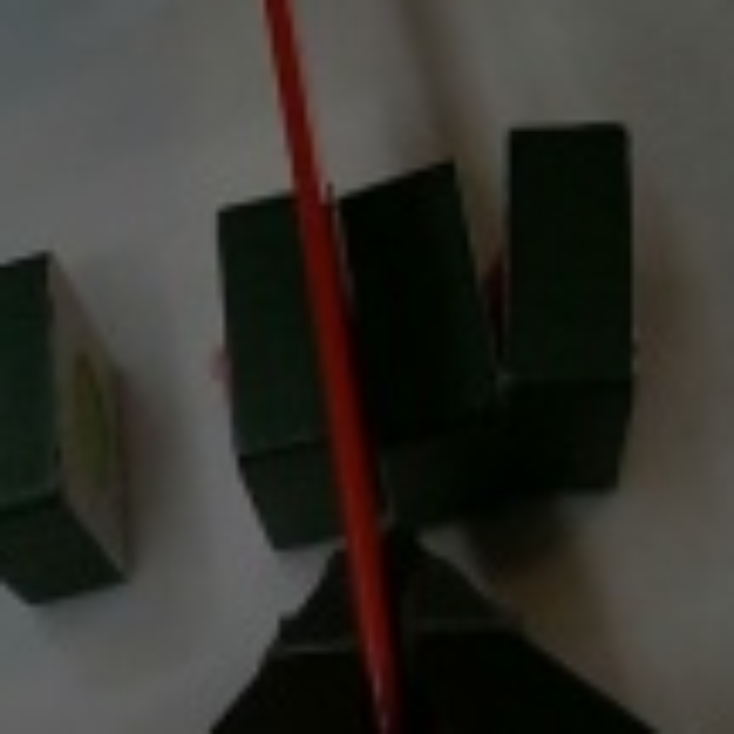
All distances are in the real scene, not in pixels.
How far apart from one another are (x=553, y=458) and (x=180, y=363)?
76 millimetres

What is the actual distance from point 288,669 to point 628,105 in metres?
0.135

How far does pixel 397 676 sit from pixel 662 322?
104 mm

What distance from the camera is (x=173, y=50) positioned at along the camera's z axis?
0.228 m

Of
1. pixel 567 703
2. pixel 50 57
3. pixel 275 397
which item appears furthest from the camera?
pixel 50 57

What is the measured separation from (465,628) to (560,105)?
0.397 feet

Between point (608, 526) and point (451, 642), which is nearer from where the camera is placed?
point (451, 642)

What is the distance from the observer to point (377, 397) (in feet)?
0.557

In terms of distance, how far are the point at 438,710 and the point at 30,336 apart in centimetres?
11.1

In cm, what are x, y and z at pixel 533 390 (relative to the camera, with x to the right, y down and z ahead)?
(2.6, 0.3, 16.6)

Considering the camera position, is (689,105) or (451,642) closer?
(451,642)

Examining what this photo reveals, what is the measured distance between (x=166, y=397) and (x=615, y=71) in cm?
10.1

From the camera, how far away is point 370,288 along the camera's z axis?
0.174m

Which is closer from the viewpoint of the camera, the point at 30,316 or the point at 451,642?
the point at 451,642

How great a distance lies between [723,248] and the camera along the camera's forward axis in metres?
0.201

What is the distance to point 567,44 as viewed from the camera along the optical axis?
0.711ft

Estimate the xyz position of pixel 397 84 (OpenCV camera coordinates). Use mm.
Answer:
(6, -43, 221)

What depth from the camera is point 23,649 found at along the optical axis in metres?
0.196

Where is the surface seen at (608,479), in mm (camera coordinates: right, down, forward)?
(43, 15, 188)

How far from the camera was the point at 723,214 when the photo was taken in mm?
203

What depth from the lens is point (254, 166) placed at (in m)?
0.219

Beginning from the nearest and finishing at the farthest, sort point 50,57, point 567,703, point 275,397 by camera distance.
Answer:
point 567,703 → point 275,397 → point 50,57

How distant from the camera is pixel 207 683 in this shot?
190mm
